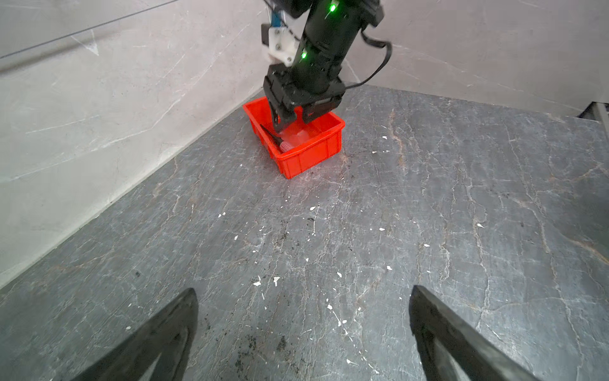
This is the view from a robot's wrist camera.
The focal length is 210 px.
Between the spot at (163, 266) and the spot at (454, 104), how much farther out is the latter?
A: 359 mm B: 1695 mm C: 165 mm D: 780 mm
C: 165 mm
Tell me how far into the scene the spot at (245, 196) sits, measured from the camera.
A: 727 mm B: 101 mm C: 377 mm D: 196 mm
C: 377 mm
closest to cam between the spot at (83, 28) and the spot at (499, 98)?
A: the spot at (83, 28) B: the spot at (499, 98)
A: the spot at (83, 28)
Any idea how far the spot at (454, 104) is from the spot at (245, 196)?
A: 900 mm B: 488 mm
B: 488 mm
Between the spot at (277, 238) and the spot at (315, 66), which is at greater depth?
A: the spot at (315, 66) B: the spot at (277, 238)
B: the spot at (277, 238)
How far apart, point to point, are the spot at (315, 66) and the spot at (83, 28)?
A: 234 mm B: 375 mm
B: 375 mm
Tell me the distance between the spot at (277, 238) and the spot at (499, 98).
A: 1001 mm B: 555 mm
B: 555 mm
